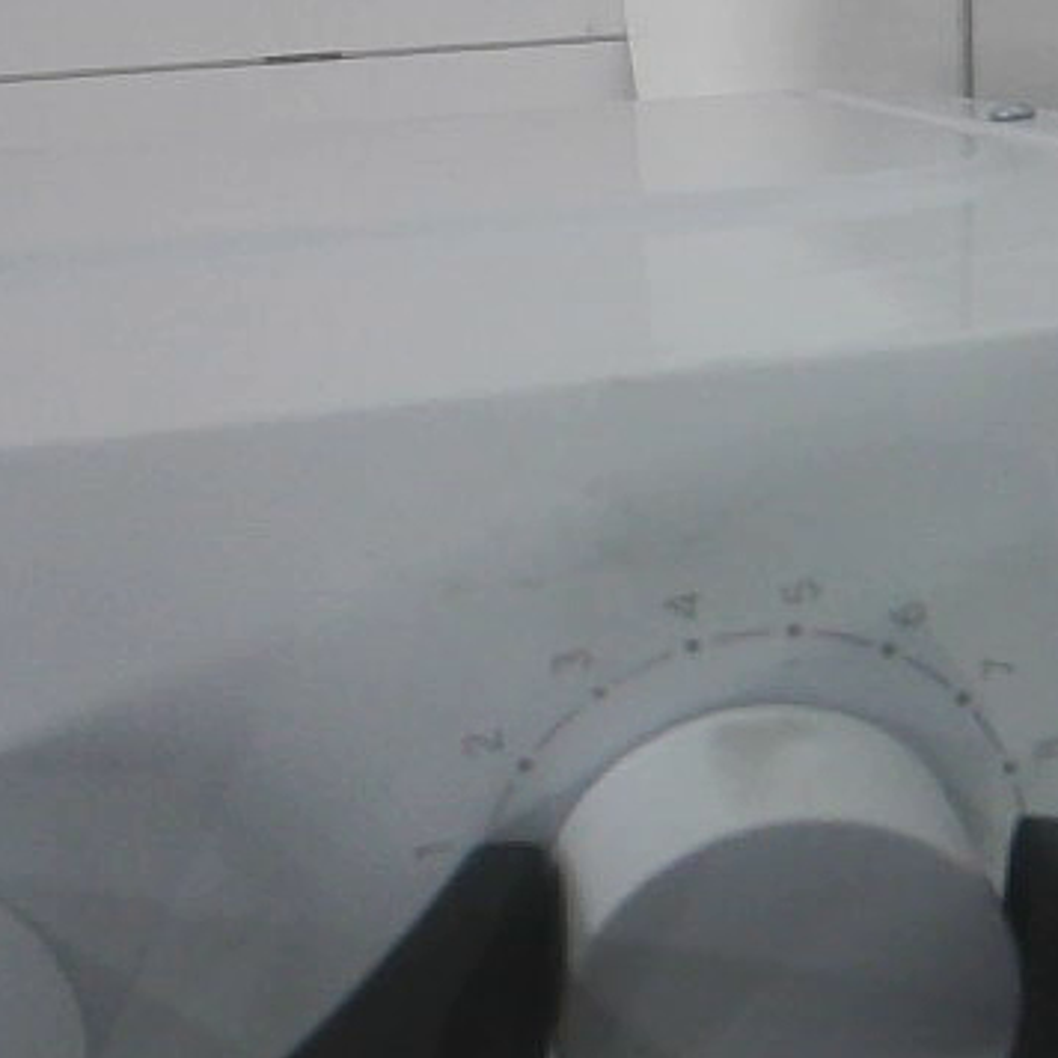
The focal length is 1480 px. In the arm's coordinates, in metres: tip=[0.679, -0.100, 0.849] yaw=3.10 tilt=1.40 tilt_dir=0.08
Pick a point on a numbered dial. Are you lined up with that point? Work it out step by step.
Numbered dial: at (777, 1014)
Going straight down, the gripper lands at: (749, 945)
Gap right in the picture ≈ 0.012 m
Gap up in the picture ≈ 0.003 m
Picture right, in the arm's axes = (cos(yaw), sin(yaw)) = (cos(3.10), sin(3.10)) = (-0.999, 0.042)
Picture up, in the arm's axes = (-sin(yaw), cos(yaw)) = (-0.042, -0.999)
Move = gap right × picture right + gap up × picture up = 0.012 × (-0.999, 0.042) + 0.003 × (-0.042, -0.999) = (-0.012, -0.002) m
New position = tip + move = (0.679, -0.100) + (-0.012, -0.002) = (0.667, -0.102) m
Distance to move = √((-0.012)² + (-0.002)²) = 0.012 m
Lined up (within 0.02 m)? 0.012 < 0.02, so yes
